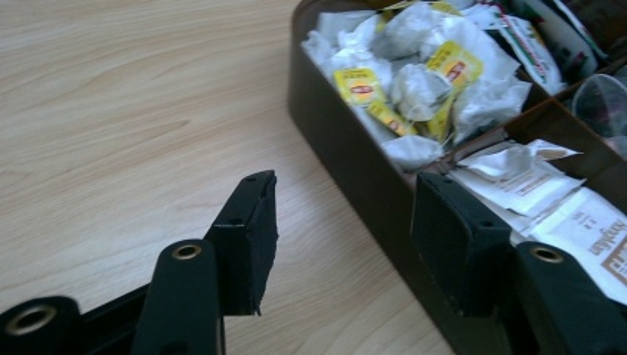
Q: Estimate how far pixel x=284, y=24 lies from pixel x=450, y=113 in the physical scene. [centimetres]
A: 16.3
Q: Does pixel x=465, y=329 lie farther from the camera than pixel x=567, y=151?
A: Nope.
Q: How much farther from the viewer is pixel x=284, y=24 than pixel x=450, y=113 in centimetres?
A: 8.5
